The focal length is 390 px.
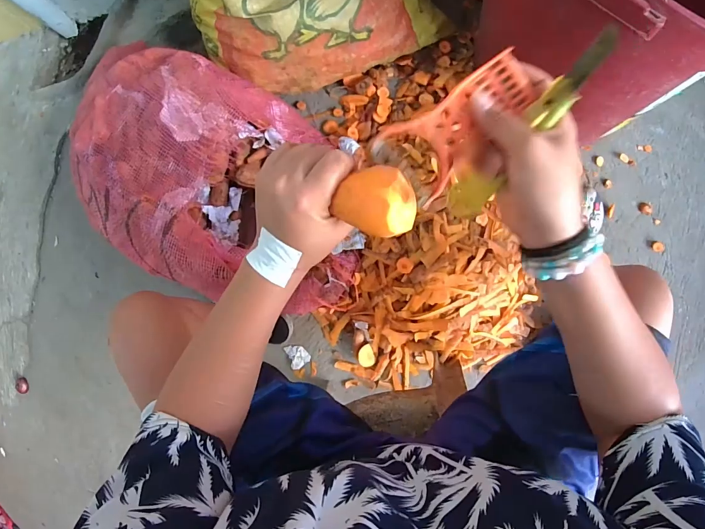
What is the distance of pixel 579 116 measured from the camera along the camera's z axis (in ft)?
1.82

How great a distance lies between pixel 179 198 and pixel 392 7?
56.6 centimetres

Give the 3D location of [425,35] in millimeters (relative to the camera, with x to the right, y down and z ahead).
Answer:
(153, -494, 722)

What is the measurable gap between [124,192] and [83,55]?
104.5 centimetres

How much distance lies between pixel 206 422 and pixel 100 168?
57.0 cm

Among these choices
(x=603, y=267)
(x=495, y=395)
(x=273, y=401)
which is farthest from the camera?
(x=273, y=401)

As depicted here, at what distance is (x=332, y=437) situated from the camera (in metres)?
0.40

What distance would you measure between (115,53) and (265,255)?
0.80m

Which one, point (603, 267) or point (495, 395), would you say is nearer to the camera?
point (603, 267)

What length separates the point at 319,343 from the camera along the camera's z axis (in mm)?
810

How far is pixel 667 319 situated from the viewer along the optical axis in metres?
0.29

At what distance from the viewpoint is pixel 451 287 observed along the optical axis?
2.094 ft

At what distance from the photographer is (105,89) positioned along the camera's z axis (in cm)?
61.2

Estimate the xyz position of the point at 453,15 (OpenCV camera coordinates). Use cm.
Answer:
(24.2, -61.9, 79.2)

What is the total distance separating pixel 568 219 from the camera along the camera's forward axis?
0.21 meters

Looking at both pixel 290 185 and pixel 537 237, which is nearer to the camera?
pixel 537 237

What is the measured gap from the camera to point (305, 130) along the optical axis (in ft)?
2.53

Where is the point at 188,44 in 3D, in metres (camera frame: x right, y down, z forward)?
(-0.500, -0.668, 0.965)

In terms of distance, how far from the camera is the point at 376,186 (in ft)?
0.79

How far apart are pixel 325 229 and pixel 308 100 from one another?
648 millimetres

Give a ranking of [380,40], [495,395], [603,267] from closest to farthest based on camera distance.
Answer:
[603,267] < [495,395] < [380,40]

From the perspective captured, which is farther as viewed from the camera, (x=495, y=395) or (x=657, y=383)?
(x=495, y=395)

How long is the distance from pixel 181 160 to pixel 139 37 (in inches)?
24.91
